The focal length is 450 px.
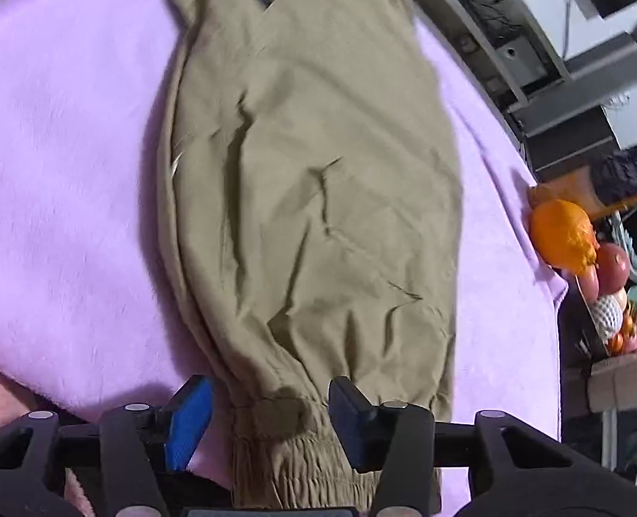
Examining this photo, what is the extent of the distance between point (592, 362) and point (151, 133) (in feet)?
2.613

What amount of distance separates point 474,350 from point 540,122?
244.5 cm

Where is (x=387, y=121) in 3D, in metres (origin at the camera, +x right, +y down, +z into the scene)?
(0.054, -0.105, 0.331)

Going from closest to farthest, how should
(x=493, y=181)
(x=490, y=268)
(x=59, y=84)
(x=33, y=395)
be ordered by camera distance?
1. (x=33, y=395)
2. (x=59, y=84)
3. (x=490, y=268)
4. (x=493, y=181)

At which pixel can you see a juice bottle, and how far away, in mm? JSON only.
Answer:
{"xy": [629, 177], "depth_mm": 532}

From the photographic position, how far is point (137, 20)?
0.215 metres

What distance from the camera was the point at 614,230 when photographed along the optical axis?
1867 mm

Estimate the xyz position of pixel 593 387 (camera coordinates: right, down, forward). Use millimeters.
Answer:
(490, 215, 651)

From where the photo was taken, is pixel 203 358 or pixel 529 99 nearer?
pixel 203 358

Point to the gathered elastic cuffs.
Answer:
(300, 464)

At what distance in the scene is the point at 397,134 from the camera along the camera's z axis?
0.336 meters

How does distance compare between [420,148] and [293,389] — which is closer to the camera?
[293,389]

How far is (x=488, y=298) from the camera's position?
414 mm

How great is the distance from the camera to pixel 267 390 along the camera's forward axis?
0.551 ft

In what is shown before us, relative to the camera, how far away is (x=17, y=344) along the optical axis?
0.126 meters

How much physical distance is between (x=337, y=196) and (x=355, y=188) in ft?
0.066

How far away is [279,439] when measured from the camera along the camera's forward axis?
16.0 cm

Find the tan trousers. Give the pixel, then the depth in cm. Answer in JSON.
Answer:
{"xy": [306, 195], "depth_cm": 23.4}

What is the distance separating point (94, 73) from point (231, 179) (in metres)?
0.089

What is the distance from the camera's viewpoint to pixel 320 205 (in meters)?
0.238
